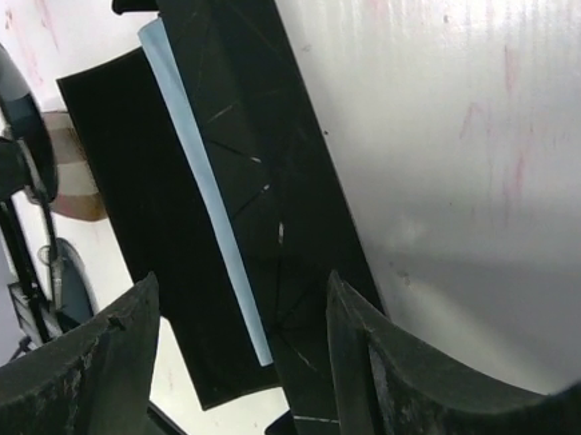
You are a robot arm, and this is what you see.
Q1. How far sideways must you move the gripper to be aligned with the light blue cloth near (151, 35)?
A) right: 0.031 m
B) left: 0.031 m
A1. B

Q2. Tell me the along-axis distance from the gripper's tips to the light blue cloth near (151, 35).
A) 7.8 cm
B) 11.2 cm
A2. A

